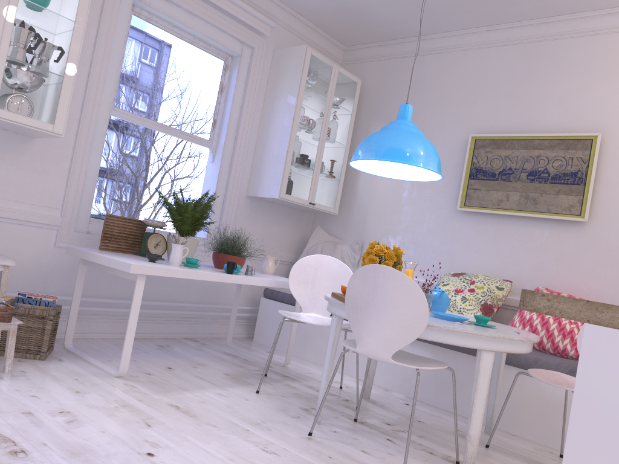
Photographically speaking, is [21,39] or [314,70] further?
[314,70]

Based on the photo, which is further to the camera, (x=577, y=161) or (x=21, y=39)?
(x=577, y=161)

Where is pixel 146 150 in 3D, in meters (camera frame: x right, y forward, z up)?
(-1.75, 5.77, 0.88)

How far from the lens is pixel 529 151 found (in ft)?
13.2

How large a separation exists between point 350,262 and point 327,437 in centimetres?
256

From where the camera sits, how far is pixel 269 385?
3264 millimetres

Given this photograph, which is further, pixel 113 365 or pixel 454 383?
pixel 113 365

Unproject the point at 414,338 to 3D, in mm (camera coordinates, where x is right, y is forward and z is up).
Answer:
(445, 2275, -450)

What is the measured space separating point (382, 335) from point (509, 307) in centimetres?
207

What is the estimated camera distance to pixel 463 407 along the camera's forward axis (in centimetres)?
338

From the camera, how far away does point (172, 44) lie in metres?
4.13

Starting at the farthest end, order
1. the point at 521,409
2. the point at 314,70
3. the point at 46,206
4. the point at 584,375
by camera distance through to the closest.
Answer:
the point at 314,70 → the point at 46,206 → the point at 521,409 → the point at 584,375

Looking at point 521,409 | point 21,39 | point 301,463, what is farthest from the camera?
point 521,409

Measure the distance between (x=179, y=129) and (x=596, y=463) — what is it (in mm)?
3823

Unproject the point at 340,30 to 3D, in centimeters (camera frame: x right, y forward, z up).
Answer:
(28, 499, 188)

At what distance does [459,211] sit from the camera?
440 cm

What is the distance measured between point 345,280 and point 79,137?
198cm

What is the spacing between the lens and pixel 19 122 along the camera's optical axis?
287cm

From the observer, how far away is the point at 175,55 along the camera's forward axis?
13.7 ft

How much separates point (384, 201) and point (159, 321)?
221 centimetres

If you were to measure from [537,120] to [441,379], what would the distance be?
82.8 inches

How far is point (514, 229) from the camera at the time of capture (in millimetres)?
4091

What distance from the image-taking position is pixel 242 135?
4.57 m
